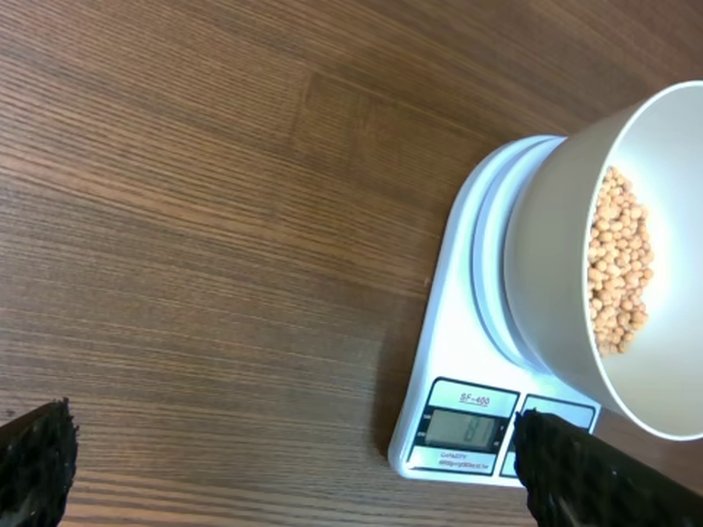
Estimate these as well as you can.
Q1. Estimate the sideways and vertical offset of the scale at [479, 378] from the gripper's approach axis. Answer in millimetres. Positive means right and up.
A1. [+98, -104]

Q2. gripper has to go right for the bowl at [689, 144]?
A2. yes

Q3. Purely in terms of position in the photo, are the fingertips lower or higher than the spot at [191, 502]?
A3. higher

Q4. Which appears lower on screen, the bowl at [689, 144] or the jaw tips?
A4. the jaw tips

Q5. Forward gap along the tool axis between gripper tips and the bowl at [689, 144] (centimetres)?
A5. 19

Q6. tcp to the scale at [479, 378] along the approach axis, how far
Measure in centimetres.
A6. 14

